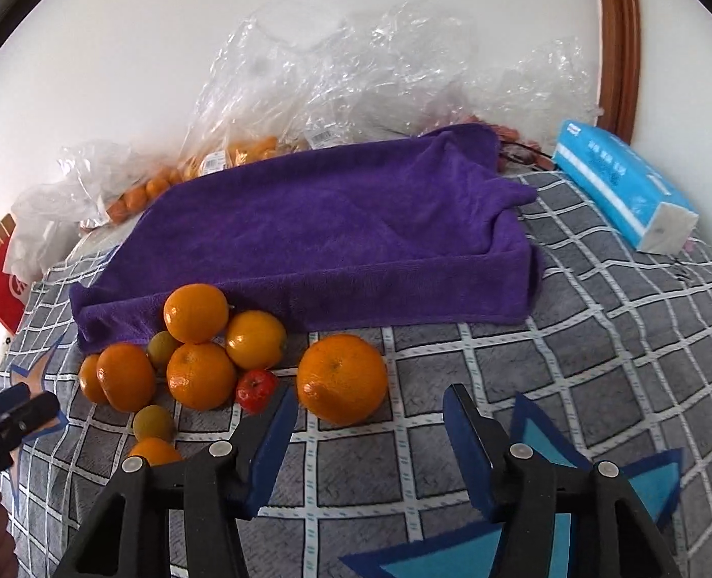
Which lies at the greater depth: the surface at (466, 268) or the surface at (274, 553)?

The surface at (466, 268) is the farther one.

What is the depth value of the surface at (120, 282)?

Roughly 0.216 metres.

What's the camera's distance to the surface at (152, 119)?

The camera is 0.407 metres from the surface at (152, 119).

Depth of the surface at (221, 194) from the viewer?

Somewhere near 0.317 metres.

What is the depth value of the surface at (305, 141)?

I'd estimate 0.342 metres.

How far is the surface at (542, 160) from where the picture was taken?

About 0.304 metres.

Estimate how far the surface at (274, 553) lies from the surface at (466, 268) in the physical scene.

0.163 metres

